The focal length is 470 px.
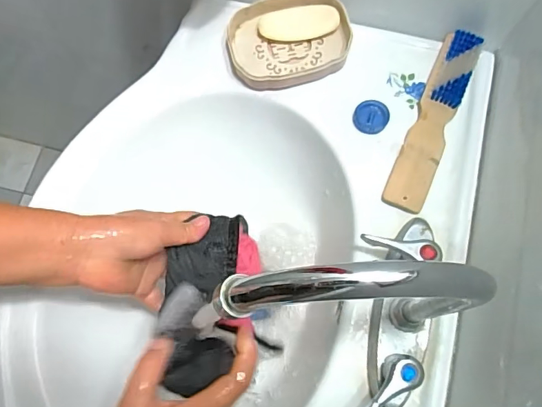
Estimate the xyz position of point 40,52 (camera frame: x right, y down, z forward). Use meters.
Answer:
(-0.550, -0.359, 1.113)

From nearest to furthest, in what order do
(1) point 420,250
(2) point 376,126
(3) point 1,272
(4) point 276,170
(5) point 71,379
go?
1. (3) point 1,272
2. (1) point 420,250
3. (5) point 71,379
4. (2) point 376,126
5. (4) point 276,170

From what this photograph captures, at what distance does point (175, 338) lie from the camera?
0.37 m

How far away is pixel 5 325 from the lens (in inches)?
17.10

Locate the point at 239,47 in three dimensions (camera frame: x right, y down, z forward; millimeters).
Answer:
(-35, -175, 525)

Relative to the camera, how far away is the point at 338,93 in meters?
0.52

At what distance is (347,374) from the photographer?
16.71 inches

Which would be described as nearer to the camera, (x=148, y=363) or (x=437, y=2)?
(x=148, y=363)

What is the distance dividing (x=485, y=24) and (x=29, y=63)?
3.438ft

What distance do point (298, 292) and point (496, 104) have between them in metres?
0.39

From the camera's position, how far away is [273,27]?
1.725ft

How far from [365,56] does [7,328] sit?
1.502ft

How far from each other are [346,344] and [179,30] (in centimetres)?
39.2

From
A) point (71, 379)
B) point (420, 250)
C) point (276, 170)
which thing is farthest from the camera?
point (276, 170)

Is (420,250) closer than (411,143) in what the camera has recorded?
Yes

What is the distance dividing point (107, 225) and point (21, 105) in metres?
1.04

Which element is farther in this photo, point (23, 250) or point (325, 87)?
point (325, 87)

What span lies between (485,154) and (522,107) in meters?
0.07

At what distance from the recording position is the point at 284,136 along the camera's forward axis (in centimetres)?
55.5

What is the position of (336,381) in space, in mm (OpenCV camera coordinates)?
(59, 161, 422)

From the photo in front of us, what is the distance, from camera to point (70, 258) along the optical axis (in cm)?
36.8

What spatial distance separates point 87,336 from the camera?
0.48 metres

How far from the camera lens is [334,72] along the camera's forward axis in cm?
51.9
